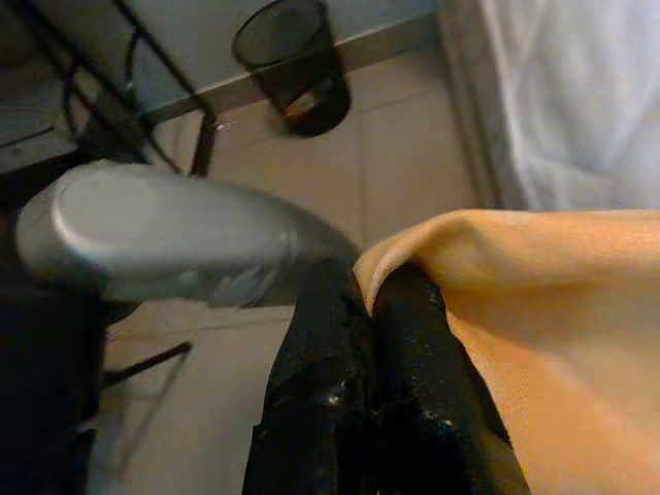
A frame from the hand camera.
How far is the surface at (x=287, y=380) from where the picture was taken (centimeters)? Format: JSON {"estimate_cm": 6}
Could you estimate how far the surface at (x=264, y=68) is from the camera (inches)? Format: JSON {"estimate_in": 39}
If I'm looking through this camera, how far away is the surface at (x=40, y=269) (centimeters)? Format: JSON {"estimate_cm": 28}
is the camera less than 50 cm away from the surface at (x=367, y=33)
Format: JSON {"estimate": false}
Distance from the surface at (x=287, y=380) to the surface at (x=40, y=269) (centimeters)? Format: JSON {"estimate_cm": 29}
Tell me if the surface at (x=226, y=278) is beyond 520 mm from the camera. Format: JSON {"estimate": false}
